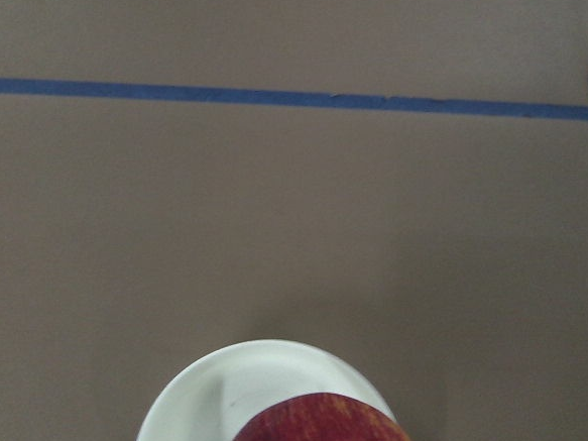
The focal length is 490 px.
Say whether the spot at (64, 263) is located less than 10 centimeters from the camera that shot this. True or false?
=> false
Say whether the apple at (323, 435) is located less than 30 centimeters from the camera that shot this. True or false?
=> true
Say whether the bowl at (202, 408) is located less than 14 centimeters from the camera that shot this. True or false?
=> false
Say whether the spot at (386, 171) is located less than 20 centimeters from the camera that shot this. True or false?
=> false
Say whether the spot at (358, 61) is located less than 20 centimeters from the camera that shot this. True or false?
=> false
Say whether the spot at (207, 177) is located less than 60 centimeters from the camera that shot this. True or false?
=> true
